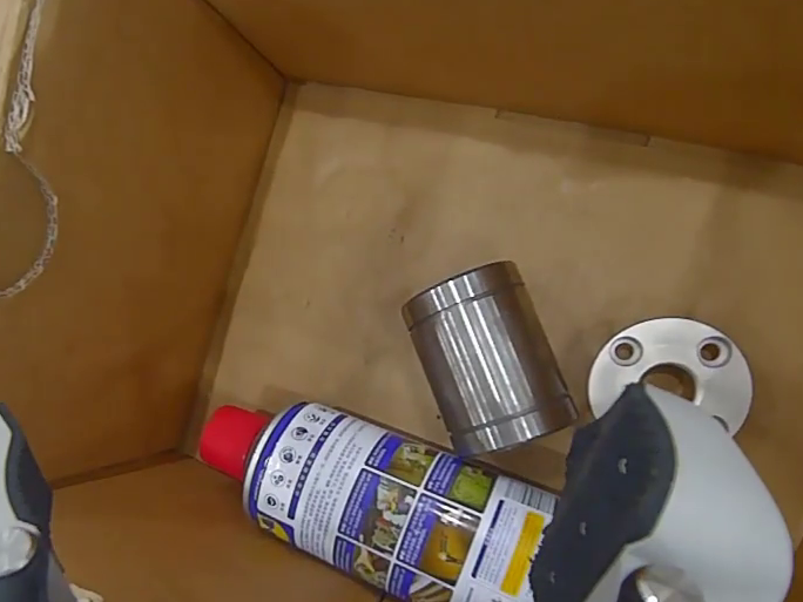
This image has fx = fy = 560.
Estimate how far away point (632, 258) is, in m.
0.241
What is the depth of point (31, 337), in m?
0.211
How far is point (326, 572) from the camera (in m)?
0.252
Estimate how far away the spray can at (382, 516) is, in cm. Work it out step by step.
Actual size ~ 6.4 cm
Opposite edges: (355, 576), (419, 439)
Size in pixels = sqrt((419 - 355)**2 + (576 - 439)**2) = 151 px
Depth = focal length * actual size / size in pixels = 560 * 6.4 / 151 = 23.7 cm
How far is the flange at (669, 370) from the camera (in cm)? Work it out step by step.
Actual size ~ 6.1 cm
Opposite edges: (593, 361), (753, 382)
Size in pixels = sqrt((753 - 593)**2 + (382 - 361)**2) = 161 px
Depth = focal length * actual size / size in pixels = 560 * 6.1 / 161 = 21.2 cm
